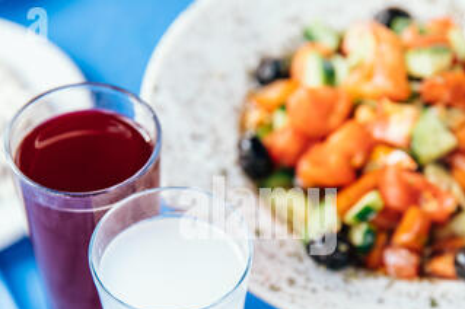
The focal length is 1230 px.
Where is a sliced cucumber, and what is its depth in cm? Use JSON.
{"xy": [432, 139], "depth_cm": 55.5}
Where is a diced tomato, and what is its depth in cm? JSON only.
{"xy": [379, 67], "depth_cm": 57.5}
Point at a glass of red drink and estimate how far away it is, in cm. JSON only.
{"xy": [79, 191], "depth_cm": 47.0}
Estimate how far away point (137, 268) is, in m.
0.450
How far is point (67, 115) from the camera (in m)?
0.483
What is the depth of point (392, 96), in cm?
57.2
